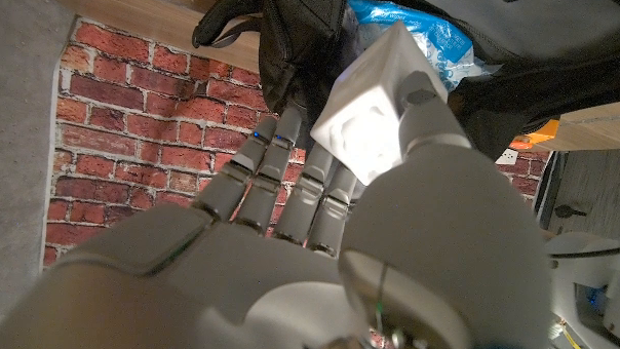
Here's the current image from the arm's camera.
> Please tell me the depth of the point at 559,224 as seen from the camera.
Approx. 1457mm
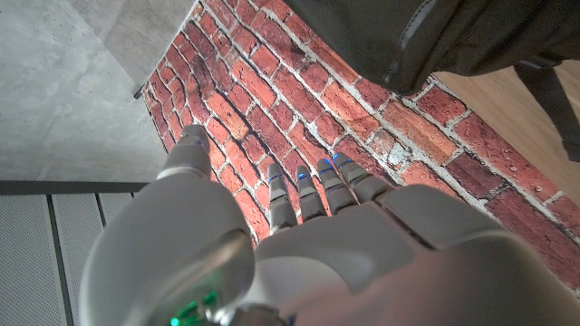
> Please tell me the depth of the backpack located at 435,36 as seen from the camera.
Approx. 149mm
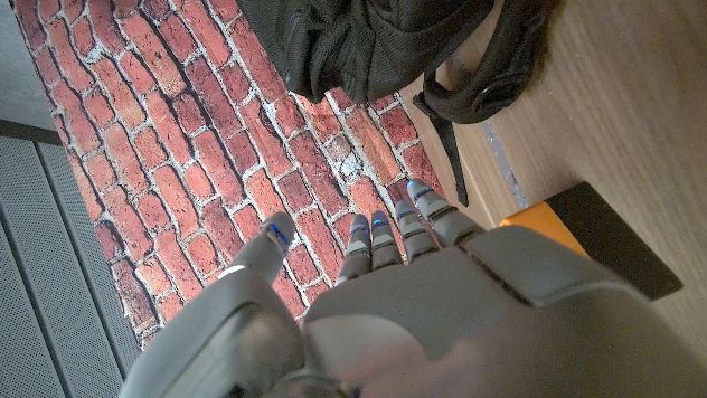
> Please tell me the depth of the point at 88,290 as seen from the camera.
Approx. 1180mm
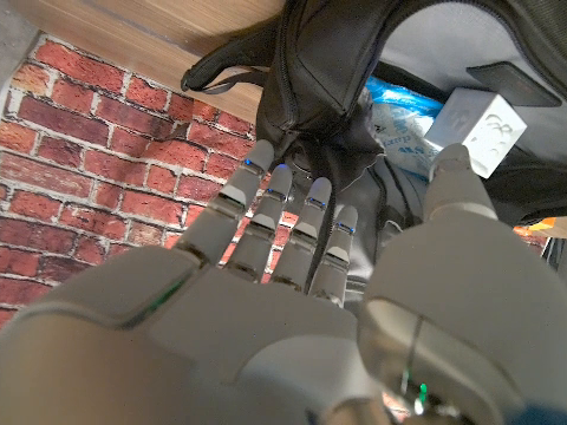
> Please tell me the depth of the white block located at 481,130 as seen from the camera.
Approx. 211mm
